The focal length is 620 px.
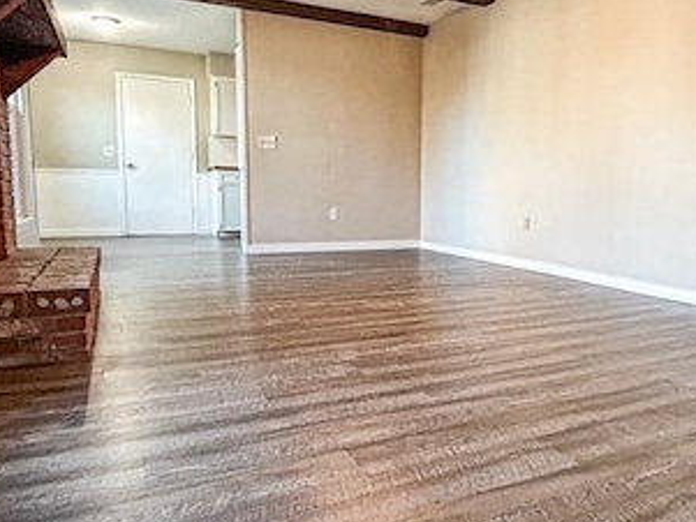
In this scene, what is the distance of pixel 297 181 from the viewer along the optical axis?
7101mm

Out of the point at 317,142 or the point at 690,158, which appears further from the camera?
the point at 317,142

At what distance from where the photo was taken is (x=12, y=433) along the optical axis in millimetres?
2040

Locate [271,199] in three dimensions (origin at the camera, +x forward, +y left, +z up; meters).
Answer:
(7.01, 0.75, 0.67)

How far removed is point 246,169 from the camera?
6.90 m

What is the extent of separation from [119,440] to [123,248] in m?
5.83

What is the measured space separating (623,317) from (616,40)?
2.25 meters

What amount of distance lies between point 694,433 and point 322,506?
1.16 metres

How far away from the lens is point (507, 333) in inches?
124

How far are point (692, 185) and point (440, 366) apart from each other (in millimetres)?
2395

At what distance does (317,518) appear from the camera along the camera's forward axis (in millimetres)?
1440

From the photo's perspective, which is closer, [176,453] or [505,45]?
[176,453]

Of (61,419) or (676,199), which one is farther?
(676,199)

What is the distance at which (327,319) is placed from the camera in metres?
3.57

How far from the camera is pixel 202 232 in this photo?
31.0 ft

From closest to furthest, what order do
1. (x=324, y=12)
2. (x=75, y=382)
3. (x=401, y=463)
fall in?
1. (x=401, y=463)
2. (x=75, y=382)
3. (x=324, y=12)

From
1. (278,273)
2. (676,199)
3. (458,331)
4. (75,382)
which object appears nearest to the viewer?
(75,382)

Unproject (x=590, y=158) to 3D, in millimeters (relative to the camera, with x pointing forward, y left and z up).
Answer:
(4714, -1959, 824)

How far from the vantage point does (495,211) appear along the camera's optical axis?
6.10 meters

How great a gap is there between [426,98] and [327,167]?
1452 millimetres

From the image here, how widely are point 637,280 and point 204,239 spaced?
19.4 feet

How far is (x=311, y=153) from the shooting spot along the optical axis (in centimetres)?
712

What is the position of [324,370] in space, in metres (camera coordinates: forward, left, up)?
(2.58, 0.07, -0.44)
